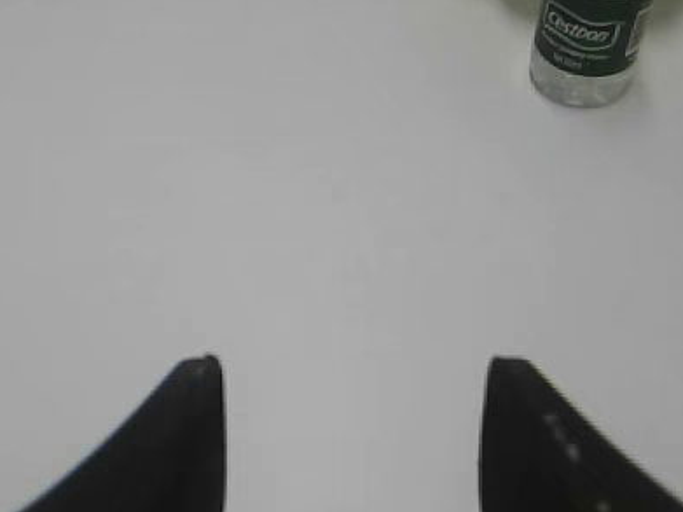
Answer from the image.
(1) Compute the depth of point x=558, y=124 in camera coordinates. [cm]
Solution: Around 48.5 centimeters
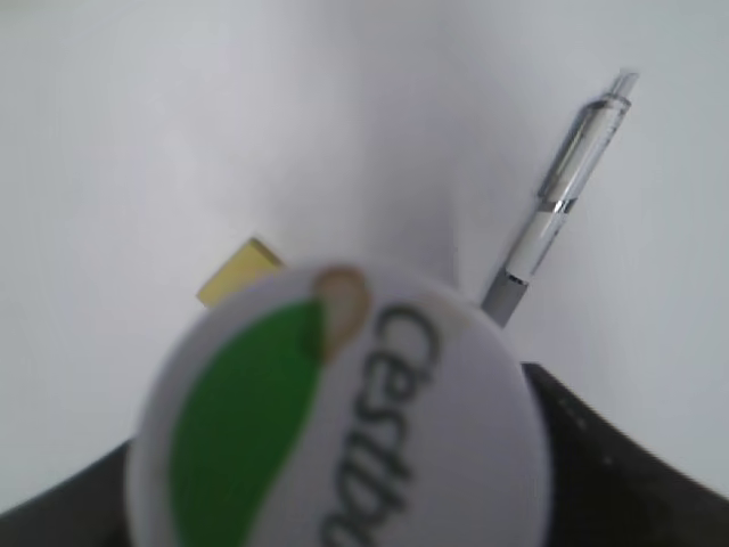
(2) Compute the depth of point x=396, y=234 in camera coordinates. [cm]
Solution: Around 23.1 centimeters
